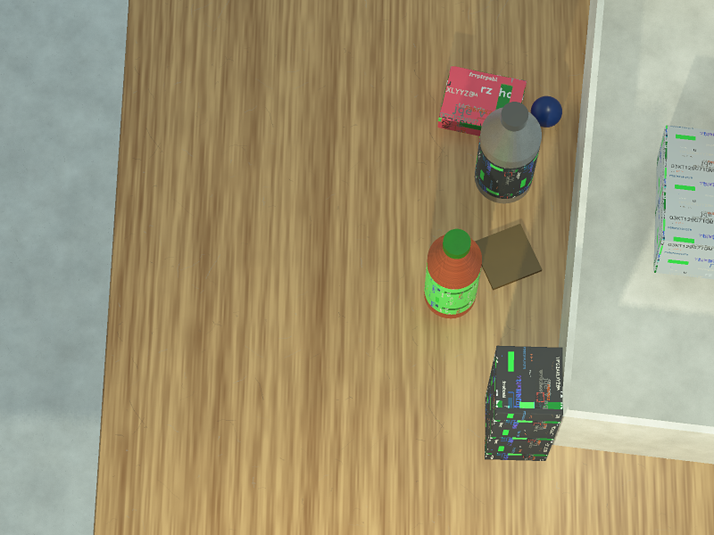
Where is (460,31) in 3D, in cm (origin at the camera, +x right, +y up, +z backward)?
(12.6, 28.8, -227.3)

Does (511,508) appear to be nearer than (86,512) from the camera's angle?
Yes

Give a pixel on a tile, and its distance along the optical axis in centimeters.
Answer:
[508,257], 216.7 centimeters

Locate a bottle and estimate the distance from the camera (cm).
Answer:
(507,153), 207.3 cm

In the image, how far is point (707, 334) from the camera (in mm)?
2136

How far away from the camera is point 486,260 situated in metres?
2.165

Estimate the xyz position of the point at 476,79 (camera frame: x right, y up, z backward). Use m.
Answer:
(0.142, 0.223, -2.220)

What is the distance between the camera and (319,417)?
6.913 ft

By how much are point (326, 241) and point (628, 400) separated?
0.395m

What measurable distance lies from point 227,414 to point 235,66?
0.436 metres

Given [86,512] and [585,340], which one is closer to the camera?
[585,340]

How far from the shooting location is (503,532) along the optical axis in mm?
2061

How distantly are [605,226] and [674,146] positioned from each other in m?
0.123

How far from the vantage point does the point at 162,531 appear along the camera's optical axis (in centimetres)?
206.3

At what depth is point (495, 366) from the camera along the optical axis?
1936mm

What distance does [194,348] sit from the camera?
7.007 ft

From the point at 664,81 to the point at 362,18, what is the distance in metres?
0.373

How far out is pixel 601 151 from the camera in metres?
2.215

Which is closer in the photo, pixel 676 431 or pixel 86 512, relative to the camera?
pixel 676 431
